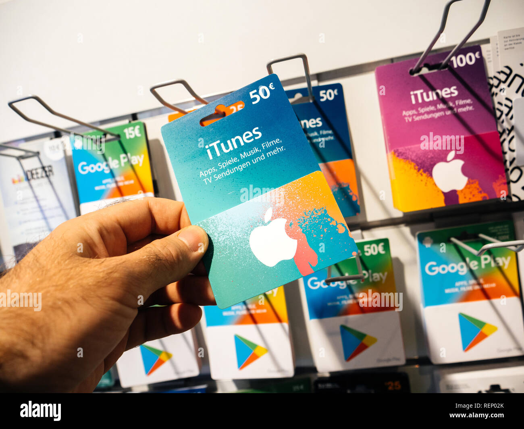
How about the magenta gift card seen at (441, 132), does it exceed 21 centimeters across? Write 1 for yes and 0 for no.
0
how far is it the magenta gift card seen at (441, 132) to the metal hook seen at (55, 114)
33.7 centimeters
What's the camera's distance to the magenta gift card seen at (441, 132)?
29.6 centimeters
